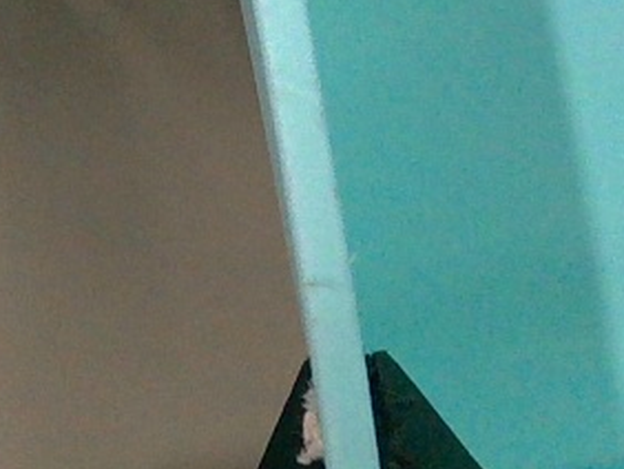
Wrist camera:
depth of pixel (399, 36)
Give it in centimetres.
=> 16 centimetres
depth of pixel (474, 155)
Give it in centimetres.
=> 16 centimetres
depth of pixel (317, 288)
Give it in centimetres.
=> 8 centimetres
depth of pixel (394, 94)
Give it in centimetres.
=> 16 centimetres
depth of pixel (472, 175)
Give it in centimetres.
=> 16 centimetres
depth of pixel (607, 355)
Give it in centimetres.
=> 17 centimetres
